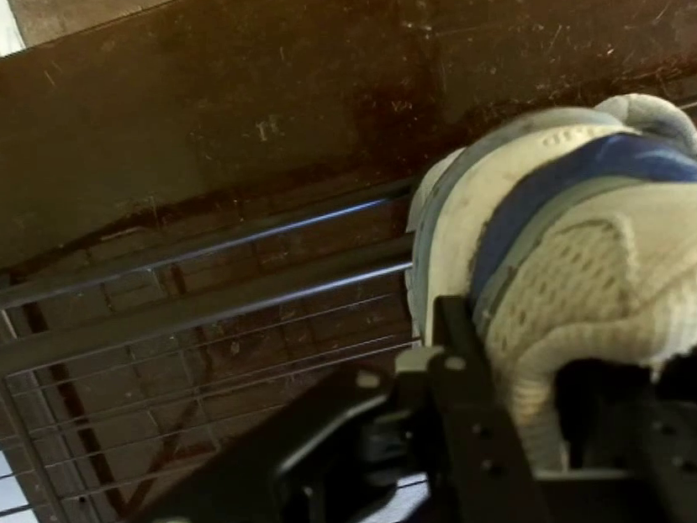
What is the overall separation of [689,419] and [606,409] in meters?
0.017

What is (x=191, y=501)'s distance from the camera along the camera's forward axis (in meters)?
0.091

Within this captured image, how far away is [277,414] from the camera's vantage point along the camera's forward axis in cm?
11.1

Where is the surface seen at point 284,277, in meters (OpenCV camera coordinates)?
(-0.025, 0.006, 0.241)

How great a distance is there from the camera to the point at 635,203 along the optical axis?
0.110 metres

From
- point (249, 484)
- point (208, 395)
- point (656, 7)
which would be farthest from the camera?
point (208, 395)

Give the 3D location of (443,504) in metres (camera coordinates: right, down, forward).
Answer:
(0.014, 0.036, 0.090)

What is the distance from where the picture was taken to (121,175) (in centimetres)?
56.2

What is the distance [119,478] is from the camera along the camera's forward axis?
65.4 centimetres

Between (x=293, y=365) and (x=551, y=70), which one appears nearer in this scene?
(x=551, y=70)

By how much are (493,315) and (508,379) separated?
0.014m

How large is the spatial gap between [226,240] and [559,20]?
0.336 m

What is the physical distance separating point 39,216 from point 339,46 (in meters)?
0.310

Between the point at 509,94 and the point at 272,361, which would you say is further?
the point at 272,361

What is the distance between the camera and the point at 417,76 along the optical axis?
529 millimetres

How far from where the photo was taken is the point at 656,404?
0.106 m

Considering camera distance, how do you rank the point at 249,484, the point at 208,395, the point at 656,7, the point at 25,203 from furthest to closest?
the point at 208,395 > the point at 25,203 > the point at 656,7 > the point at 249,484

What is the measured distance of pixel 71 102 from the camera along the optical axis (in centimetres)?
54.7

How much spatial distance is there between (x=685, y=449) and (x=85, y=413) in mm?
648

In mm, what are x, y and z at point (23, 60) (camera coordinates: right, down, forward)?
(-275, -171, 539)

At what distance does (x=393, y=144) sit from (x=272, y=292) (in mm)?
333

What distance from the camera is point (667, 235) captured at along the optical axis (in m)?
0.103

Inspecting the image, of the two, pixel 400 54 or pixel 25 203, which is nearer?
pixel 400 54
